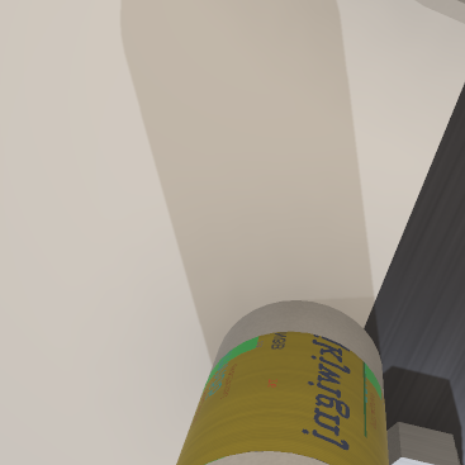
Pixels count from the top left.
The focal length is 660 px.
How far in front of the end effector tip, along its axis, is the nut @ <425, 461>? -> ~4.4cm.
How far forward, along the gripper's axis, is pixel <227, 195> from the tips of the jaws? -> ~6.9cm.
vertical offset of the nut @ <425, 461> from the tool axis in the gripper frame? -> 6.4cm down.
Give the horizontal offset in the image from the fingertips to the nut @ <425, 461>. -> 3.4cm right.
